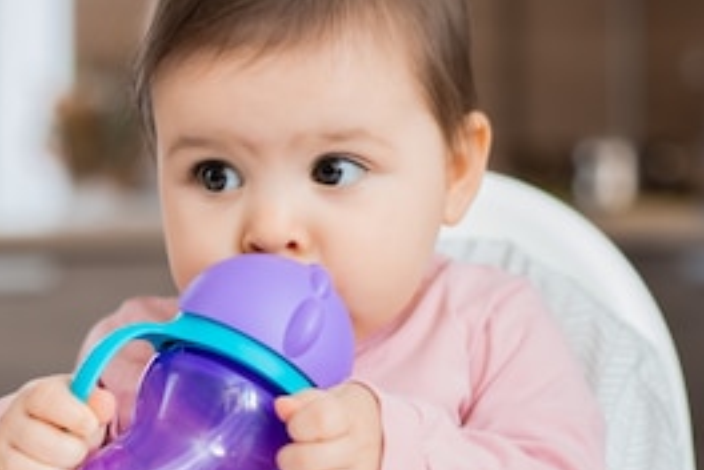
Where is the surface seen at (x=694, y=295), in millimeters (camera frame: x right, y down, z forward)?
(505, 89, 3096)

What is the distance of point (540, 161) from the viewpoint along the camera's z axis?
3995 millimetres

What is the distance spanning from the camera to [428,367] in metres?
1.15

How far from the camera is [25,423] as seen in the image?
37.5 inches

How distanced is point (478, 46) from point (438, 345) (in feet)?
9.68

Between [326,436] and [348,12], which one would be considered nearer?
[326,436]

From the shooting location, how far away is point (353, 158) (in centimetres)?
109

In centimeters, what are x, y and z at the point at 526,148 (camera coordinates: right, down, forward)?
(34, -17, 409)

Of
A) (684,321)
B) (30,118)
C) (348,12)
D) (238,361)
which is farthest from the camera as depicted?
(30,118)

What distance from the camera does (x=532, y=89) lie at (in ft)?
13.5

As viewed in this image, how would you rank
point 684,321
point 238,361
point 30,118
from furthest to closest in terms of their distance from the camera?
point 30,118
point 684,321
point 238,361

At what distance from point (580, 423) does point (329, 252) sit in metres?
0.17

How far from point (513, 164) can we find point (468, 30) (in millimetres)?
2903

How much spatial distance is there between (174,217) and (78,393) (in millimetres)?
181

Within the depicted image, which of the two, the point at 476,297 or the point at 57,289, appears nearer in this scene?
the point at 476,297

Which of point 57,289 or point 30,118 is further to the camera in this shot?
point 30,118

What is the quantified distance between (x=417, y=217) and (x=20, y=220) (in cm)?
226

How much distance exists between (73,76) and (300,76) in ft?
9.00

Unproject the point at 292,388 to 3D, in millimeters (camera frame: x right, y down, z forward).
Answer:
(-26, 67, 911)

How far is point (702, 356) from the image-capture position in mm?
3091

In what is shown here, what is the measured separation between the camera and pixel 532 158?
4038 millimetres

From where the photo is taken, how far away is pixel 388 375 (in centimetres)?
116

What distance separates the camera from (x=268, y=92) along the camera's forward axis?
3.48ft
